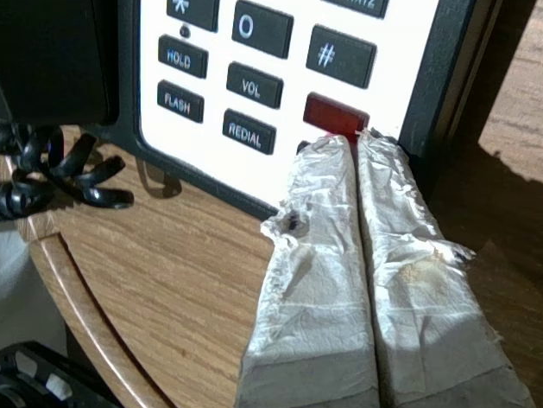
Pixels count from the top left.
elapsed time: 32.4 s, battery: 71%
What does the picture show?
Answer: A gripper with two worn, tape-wrapped fingers is touching the keypad area of a desk phone on a wooden surface.
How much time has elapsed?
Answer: 32.4 seconds
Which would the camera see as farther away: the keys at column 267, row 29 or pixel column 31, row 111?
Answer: Pixel column 31, row 111 is farther.
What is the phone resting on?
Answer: A wood-grain surface
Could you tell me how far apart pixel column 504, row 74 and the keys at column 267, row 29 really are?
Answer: 5.7 centimeters
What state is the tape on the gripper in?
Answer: It is worn and torn at the tips.
